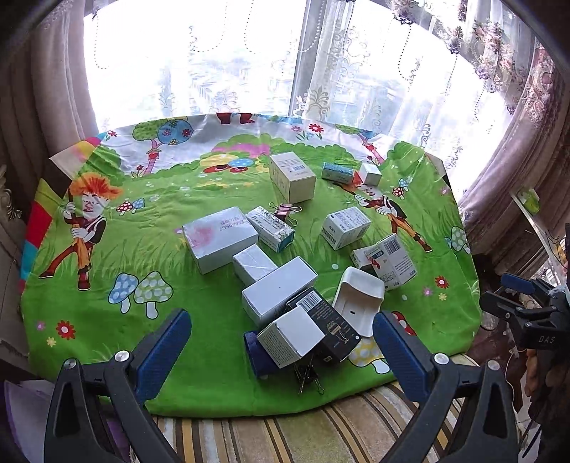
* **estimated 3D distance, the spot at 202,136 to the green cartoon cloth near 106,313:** 18.8 inches
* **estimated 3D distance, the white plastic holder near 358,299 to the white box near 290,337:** 5.0 inches
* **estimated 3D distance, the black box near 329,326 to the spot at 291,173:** 10.0 inches
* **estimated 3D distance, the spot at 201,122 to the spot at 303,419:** 25.8 inches
